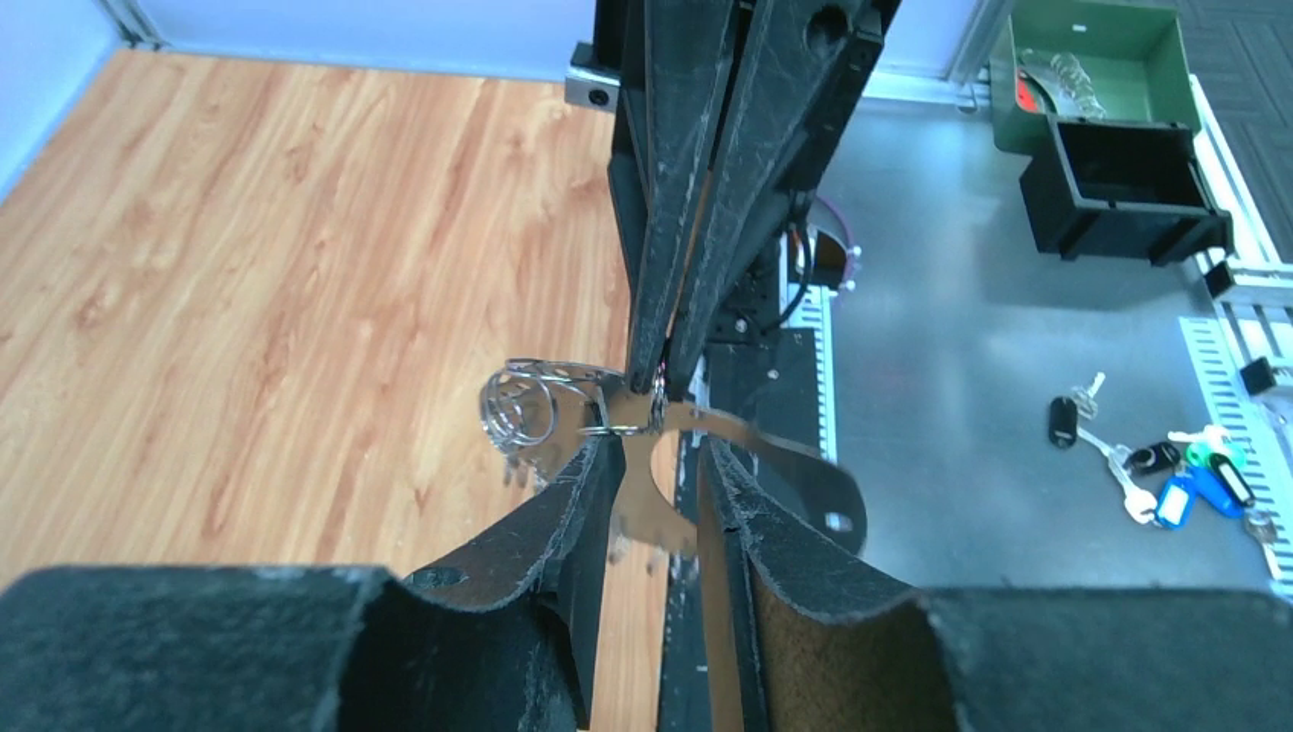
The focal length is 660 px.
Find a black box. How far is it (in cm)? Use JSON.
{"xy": [1106, 206], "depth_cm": 58.2}
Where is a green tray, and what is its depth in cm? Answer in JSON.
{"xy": [1119, 37], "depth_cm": 76.8}
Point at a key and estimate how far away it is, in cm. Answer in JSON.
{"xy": [1258, 525], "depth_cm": 52.7}
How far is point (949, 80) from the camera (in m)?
0.777
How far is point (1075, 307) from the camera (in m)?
0.629
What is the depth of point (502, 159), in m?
0.705
